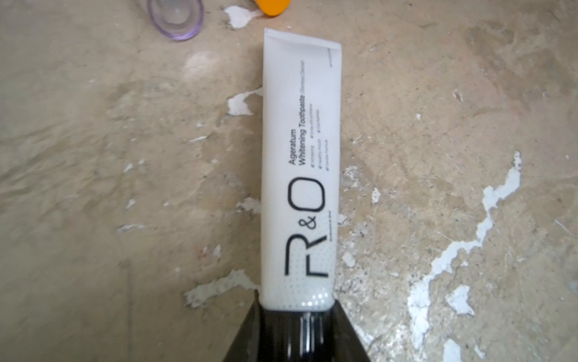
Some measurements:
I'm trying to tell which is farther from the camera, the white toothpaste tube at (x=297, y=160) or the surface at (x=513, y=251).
The surface at (x=513, y=251).

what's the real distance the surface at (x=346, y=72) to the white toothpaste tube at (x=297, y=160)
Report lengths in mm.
About 103 millimeters.

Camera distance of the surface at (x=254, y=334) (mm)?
About 70 millimeters.

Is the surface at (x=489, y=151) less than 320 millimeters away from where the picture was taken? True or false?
True.

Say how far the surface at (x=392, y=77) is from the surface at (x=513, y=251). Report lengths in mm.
About 130 millimeters.

